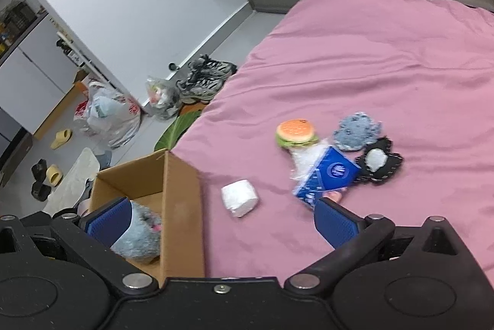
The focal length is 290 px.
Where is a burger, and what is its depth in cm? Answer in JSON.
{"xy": [295, 133], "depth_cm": 36.7}
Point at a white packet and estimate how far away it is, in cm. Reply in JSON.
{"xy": [239, 197], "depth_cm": 35.8}
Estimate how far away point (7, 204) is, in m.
1.779
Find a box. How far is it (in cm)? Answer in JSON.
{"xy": [183, 184], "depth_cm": 37.3}
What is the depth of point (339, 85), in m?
0.399
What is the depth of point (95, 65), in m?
1.260
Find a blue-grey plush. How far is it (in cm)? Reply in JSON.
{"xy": [357, 132], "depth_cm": 33.4}
